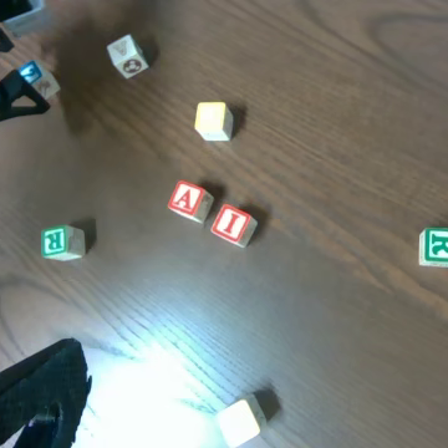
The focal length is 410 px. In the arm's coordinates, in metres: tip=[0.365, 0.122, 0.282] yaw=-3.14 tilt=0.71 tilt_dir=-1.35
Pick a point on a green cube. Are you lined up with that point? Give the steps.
Green cube: at (62, 242)
Spot straight below the gripper: (334, 340)
Offset right in the image ≈ -0.272 m
Offset up in the image ≈ 0.094 m
Image right, in the arm's axes = (cos(yaw), sin(yaw)) = (cos(-3.14), sin(-3.14)) = (-1.000, -0.002)
Image up, in the arm's axes = (-sin(yaw), cos(yaw)) = (0.002, -1.000)
Move = offset right × image right + offset up × image up = -0.272 × (-1.000, -0.002) + 0.094 × (0.002, -1.000) = (0.272, -0.093) m
Goal = tip + move = (0.365, 0.122) + (0.272, -0.093) = (0.637, 0.029) m
Distance to move = √(0.272² + (-0.093)²) = 0.287 m
Lined up (within 0.02 m)? 0.287 ≥ 0.02, so no
